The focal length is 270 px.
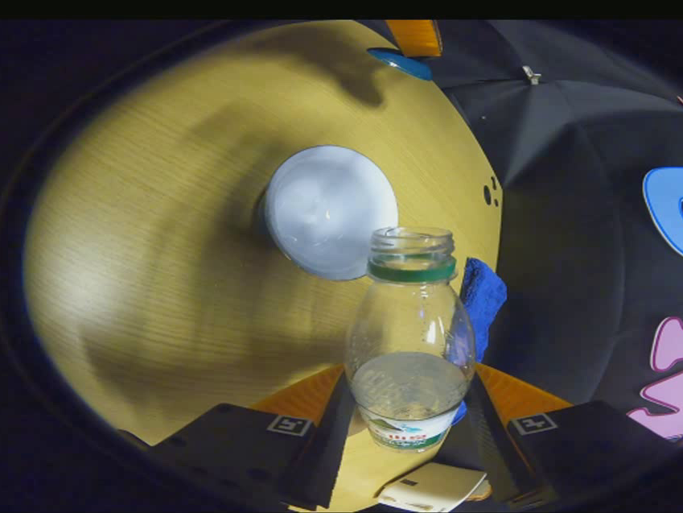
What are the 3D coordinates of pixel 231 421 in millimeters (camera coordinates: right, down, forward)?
(-46, 64, 73)

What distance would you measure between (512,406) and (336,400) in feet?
0.25

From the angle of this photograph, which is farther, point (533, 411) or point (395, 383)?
point (395, 383)

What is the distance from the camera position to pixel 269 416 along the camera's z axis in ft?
0.26

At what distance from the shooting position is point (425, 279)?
3.71 inches

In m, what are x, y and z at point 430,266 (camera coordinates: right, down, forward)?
(0.033, 0.004, 0.094)

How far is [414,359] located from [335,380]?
4.9cm

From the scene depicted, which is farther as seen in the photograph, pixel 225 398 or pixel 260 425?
pixel 225 398

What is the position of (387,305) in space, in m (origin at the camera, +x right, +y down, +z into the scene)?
(0.018, 0.022, 0.102)

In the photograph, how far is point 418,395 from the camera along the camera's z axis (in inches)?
3.76

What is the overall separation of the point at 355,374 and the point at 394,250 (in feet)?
0.21

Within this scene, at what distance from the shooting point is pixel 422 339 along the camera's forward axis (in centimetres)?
9.6

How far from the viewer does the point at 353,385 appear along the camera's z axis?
0.360 feet

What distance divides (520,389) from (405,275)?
0.08 meters

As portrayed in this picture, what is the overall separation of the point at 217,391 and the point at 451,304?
0.436 feet

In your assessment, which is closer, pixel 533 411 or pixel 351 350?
pixel 533 411

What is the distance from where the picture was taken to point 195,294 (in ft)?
0.39

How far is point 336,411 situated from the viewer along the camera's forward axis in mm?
90

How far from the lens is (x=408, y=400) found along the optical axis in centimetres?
9.6

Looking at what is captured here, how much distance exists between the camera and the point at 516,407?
0.229 feet
